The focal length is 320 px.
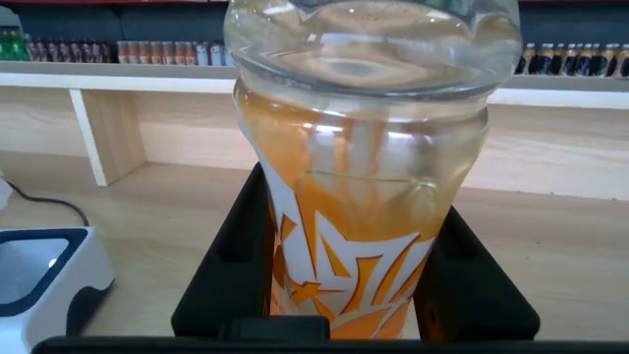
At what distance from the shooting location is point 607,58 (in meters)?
1.525

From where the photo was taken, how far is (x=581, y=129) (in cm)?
41.4

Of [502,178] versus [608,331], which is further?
[502,178]

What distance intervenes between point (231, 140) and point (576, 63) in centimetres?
182.9

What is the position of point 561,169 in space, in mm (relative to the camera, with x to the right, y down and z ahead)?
(337, -12, 439)

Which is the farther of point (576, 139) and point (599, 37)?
point (599, 37)

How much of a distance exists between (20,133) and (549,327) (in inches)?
31.33

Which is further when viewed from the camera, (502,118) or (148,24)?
(148,24)

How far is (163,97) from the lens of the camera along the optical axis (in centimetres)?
48.6

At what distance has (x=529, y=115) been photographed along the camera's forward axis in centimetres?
41.6

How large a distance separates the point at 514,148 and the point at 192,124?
469 millimetres

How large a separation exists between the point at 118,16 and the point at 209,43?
604 mm

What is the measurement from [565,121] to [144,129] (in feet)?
1.970

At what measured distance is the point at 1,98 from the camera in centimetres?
54.4

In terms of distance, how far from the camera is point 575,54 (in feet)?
5.073

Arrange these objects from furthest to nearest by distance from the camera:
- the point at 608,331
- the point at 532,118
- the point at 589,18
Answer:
the point at 589,18, the point at 532,118, the point at 608,331

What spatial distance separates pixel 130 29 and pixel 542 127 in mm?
2240

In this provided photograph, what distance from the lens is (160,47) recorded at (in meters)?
1.848

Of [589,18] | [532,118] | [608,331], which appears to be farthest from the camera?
[589,18]

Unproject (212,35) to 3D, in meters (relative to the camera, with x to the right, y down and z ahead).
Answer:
(-0.601, -0.835, 1.877)

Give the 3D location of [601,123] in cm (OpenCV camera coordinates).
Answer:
(36.4, -7.0, 40.7)

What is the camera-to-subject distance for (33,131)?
55.9cm

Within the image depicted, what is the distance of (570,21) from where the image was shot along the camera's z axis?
60.43 inches
